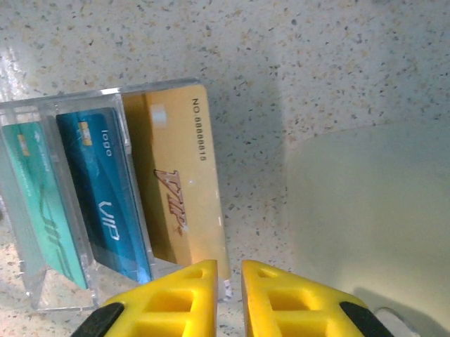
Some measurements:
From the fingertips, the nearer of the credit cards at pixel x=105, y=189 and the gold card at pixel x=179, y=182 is the gold card.
